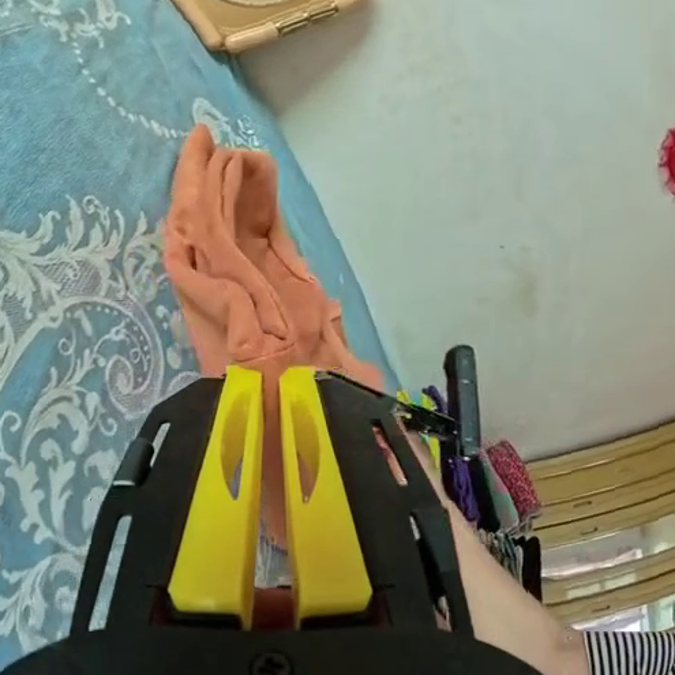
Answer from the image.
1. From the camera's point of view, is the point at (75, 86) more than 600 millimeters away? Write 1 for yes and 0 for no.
0
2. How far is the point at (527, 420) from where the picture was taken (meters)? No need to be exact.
1.94 meters
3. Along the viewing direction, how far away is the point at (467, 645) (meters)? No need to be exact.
0.05 meters
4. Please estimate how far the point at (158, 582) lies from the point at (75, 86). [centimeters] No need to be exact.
44 centimeters
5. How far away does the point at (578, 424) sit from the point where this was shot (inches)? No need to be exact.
78 inches
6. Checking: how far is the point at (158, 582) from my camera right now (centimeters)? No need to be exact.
6 centimeters
